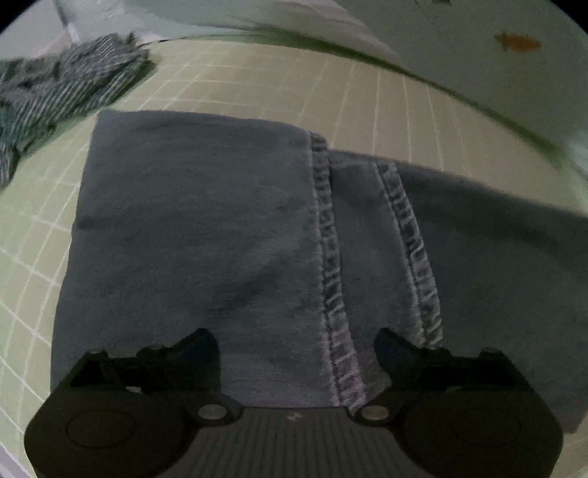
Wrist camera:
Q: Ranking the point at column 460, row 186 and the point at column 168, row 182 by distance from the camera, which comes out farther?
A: point at column 460, row 186
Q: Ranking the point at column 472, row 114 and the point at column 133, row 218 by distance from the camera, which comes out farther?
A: point at column 472, row 114
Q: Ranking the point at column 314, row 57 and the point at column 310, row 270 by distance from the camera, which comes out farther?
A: point at column 314, row 57
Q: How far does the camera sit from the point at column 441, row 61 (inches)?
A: 10.8
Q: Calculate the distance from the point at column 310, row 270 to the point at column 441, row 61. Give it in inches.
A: 15.0
